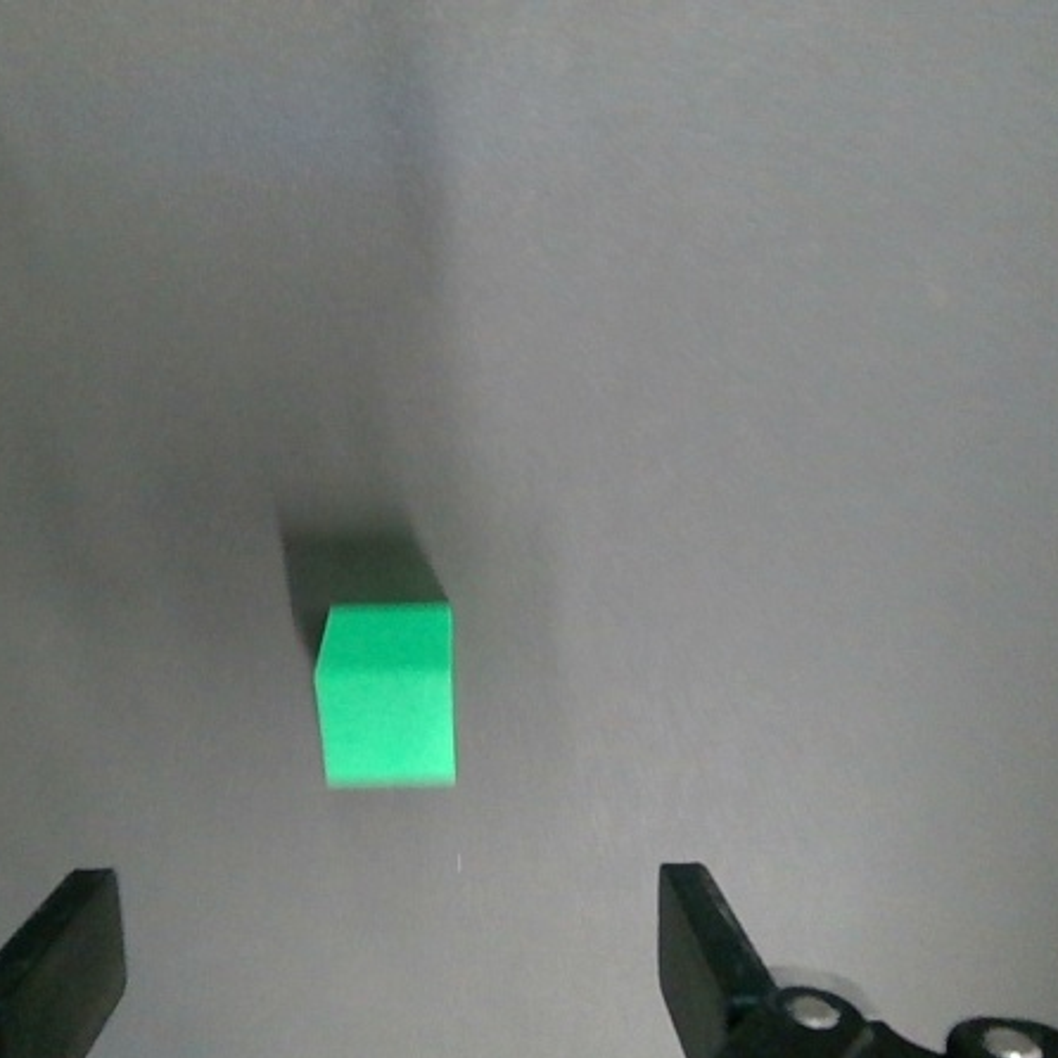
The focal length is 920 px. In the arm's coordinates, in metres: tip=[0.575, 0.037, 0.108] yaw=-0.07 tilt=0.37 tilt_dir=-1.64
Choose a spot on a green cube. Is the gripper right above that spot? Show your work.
Green cube: pixel (383, 677)
Spot straight below the gripper: (408, 682)
Gap right in the image ~ -0.006 m
Gap up in the image ~ 0.002 m
Image right, in the arm's axes = (cos(yaw), sin(yaw)) = (cos(-0.07), sin(-0.07)) = (0.998, -0.070)
Image up, in the arm's axes = (-sin(yaw), cos(yaw)) = (0.070, 0.998)
Move = gap right * image right + gap up * image up = -0.006 * (0.998, -0.070) + 0.002 * (0.070, 0.998) = (-0.006, 0.002) m
New position = tip + move = (0.575, 0.037) + (-0.006, 0.002) = (0.569, 0.039) m
Distance to move = sqrt((-0.006)**2 + 0.002**2) = 0.006 m
Lined up (within 0.02 m)? 0.006 < 0.02, so yes
